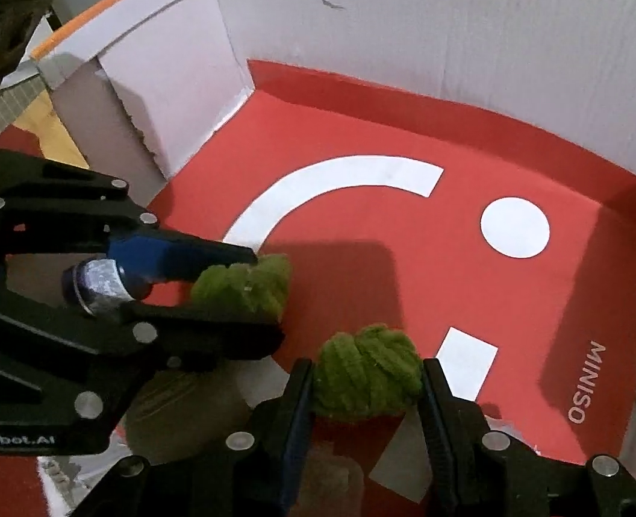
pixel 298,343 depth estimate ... 14.2 cm
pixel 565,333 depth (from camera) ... 12.0 cm
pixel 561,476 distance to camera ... 6.0 cm
